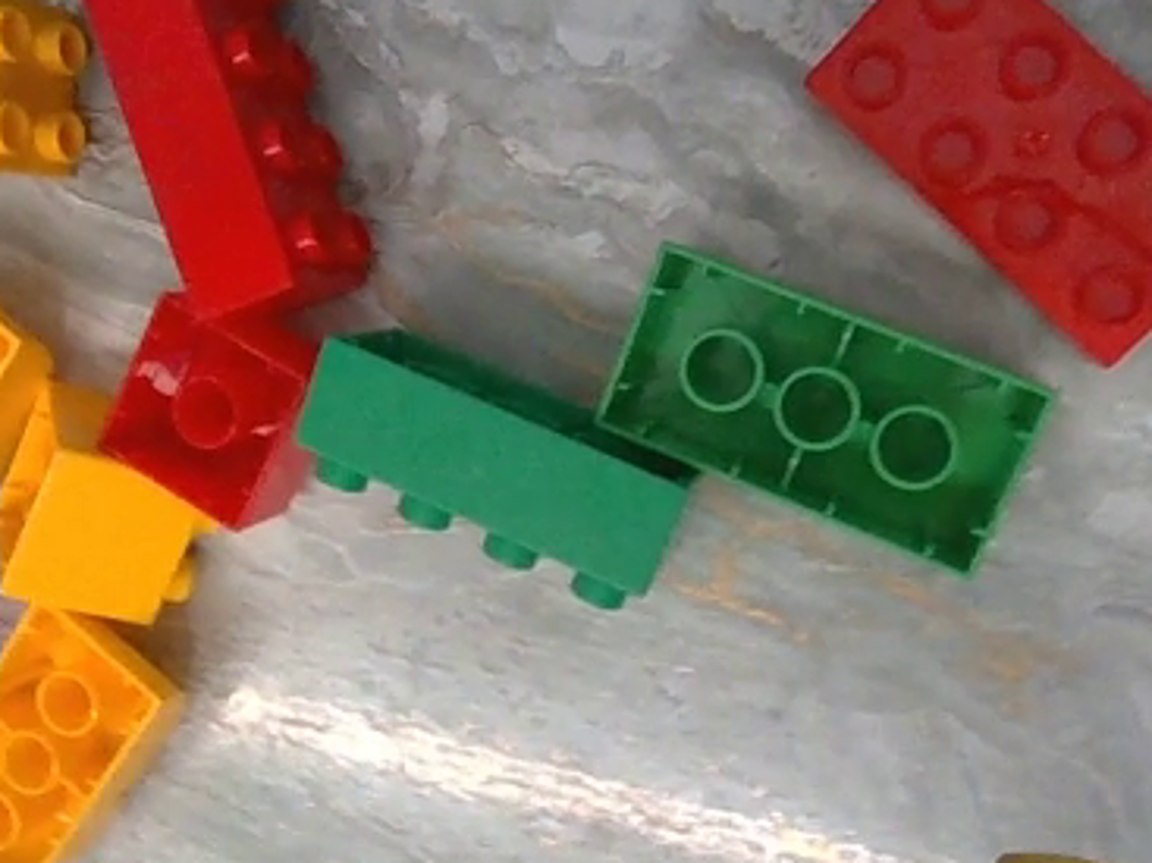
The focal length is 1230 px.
the green brick at x=754, y=381 physical width (centimeters)	3.0
the green brick at x=754, y=381 length (centimeters)	6.3
sensor-to-yellow brick at x=70, y=717 distance (centimeters)	23.5
